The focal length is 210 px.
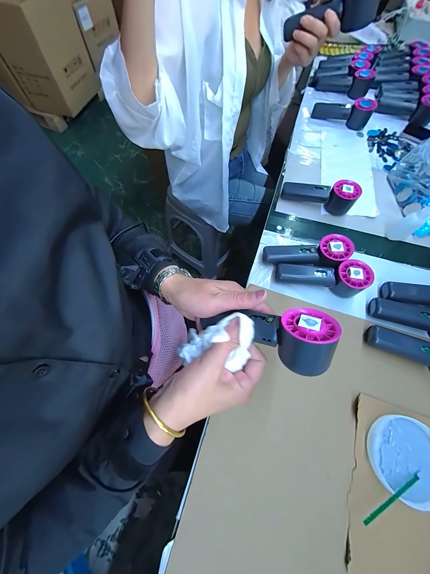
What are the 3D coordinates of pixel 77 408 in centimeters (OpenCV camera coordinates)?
(-12.8, 11.3, 19.3)

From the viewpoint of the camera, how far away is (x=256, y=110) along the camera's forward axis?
64.1cm

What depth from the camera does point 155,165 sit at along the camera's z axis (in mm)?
1647

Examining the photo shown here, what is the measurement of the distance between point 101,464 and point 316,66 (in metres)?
1.183

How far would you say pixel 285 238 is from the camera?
453mm

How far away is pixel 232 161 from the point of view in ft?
2.115

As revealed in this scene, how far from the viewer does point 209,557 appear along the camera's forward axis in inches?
13.47

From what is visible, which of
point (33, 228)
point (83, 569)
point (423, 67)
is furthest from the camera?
point (83, 569)

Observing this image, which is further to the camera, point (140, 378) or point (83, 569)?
point (83, 569)

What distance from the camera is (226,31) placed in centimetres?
42.4

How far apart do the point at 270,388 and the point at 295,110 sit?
1311 millimetres

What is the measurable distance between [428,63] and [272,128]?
61.7cm

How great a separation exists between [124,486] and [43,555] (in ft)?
0.293

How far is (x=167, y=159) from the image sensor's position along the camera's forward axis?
59.5 centimetres

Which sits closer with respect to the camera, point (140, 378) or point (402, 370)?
point (140, 378)

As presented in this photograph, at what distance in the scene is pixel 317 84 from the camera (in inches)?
27.30

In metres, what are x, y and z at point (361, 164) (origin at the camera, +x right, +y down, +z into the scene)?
(0.386, -0.324, 0.546)

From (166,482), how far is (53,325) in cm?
96.6

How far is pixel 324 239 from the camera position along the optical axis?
1.277ft

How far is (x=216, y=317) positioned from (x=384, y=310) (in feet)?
1.008

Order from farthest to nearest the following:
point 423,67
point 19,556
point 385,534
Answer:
point 423,67 > point 385,534 > point 19,556

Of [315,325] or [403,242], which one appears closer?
[315,325]

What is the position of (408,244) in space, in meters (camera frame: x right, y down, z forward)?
(0.420, -0.092, 0.449)
